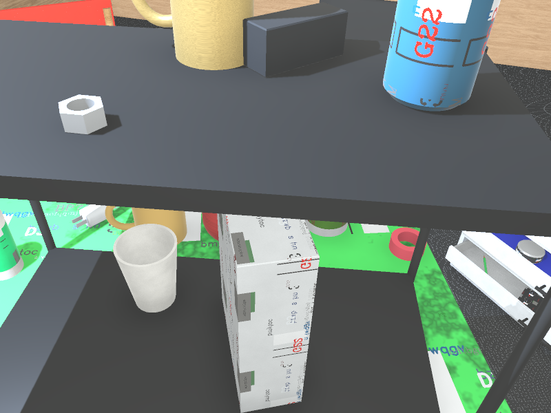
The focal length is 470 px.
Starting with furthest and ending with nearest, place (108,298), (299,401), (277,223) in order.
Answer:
(108,298), (299,401), (277,223)

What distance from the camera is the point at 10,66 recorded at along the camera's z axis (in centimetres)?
37.3

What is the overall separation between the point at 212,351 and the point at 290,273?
0.720 feet

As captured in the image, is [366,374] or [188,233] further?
[188,233]

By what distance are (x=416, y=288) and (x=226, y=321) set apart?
0.259 metres

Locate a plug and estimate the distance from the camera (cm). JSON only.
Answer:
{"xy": [91, 215], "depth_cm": 69.5}

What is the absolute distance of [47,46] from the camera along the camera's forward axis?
0.407 meters

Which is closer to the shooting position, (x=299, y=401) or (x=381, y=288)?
(x=299, y=401)

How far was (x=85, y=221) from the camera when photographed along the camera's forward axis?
2.292 ft

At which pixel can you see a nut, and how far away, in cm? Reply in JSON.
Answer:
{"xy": [83, 118], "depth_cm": 28.9}

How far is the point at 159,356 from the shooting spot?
20.60 inches

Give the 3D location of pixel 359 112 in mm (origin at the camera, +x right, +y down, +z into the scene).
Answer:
(59, -66, 331)

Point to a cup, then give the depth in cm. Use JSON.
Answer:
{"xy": [153, 277], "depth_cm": 52.2}

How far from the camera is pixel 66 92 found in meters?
0.341

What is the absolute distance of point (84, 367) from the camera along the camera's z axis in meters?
0.509

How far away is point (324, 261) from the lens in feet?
2.188

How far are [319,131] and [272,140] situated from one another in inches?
1.32

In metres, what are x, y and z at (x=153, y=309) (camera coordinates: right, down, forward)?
(-0.145, 0.123, 0.564)

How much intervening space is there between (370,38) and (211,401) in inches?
68.41

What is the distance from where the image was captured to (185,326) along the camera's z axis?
0.555m
